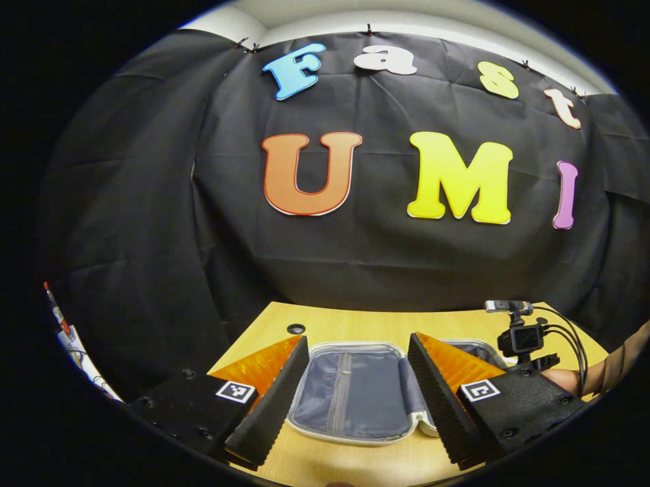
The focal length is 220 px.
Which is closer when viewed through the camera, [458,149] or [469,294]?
[458,149]

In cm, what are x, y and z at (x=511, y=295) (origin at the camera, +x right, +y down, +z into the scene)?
(63.2, 21.1, 51.4)

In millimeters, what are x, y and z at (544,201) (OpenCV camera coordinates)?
(713, -171, 419)

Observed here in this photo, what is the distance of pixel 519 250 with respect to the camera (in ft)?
1.563

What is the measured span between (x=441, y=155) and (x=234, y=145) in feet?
2.124

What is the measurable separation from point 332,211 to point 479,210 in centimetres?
43.2

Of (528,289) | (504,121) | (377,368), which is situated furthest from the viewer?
(528,289)

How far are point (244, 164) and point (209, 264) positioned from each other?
39.2 cm

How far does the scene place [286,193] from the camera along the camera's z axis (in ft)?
2.024

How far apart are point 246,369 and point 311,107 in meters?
0.733

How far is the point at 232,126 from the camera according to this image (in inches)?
23.38

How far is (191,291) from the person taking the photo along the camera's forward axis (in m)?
0.612

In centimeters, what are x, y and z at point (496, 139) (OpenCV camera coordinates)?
(51.3, -38.3, 43.5)

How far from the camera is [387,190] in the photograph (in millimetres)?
555

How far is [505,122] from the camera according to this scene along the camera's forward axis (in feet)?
1.343

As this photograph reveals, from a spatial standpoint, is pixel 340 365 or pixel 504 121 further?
pixel 504 121

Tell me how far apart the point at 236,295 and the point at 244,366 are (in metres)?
0.681

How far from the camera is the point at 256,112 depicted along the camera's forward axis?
0.596m

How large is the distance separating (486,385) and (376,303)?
591 millimetres

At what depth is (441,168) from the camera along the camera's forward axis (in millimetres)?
502

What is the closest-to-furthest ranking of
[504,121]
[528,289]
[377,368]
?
[377,368], [504,121], [528,289]

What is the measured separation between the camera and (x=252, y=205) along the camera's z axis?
64.3cm

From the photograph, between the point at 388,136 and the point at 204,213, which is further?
the point at 204,213
